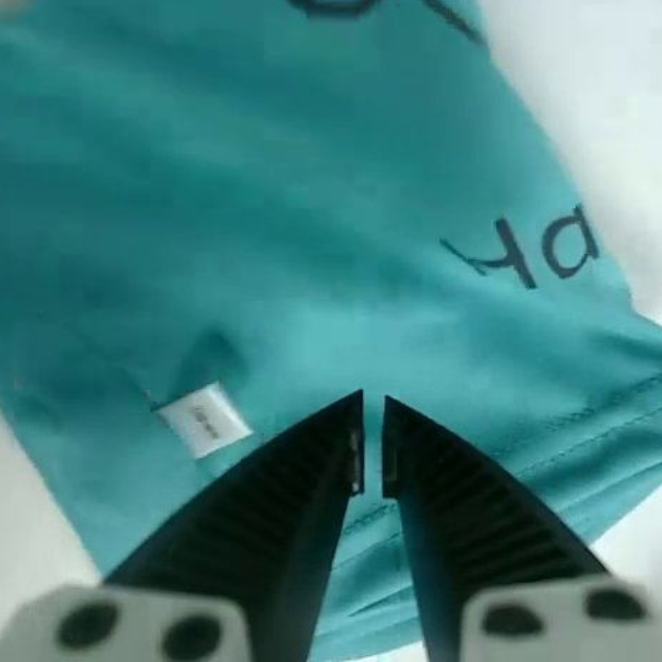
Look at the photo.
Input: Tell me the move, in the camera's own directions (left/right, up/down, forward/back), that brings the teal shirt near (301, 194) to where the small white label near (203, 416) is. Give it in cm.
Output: Left by 2.7 centimetres, down by 5.5 centimetres, forward by 1.1 centimetres
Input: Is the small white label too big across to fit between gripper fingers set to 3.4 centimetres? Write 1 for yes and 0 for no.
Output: 0
